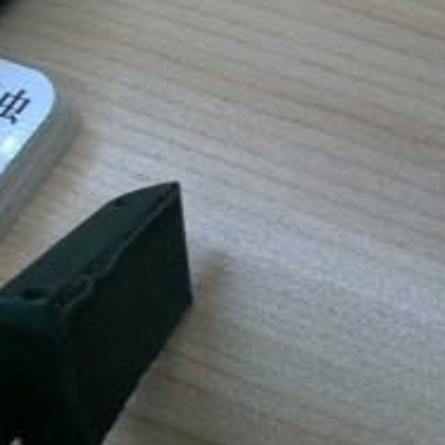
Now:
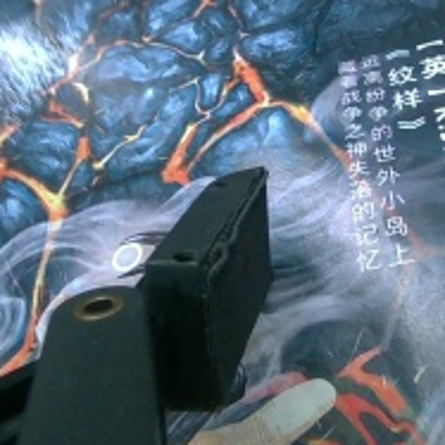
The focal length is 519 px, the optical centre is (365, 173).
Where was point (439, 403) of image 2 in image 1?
out of view
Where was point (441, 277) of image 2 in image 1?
out of view
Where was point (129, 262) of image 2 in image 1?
out of view
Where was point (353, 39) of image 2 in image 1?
out of view
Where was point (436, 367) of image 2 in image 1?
out of view
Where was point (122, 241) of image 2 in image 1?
out of view
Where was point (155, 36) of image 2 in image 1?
out of view
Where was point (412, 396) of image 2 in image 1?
out of view
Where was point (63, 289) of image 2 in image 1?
out of view
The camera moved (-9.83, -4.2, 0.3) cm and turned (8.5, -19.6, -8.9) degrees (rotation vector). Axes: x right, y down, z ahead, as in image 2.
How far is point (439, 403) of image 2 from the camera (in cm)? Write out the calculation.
In image 1: out of view, so can't triangulate
Depth ≈ 7.5 cm
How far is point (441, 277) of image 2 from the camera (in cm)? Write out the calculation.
In image 1: out of view, so can't triangulate
Depth ≈ 8.5 cm
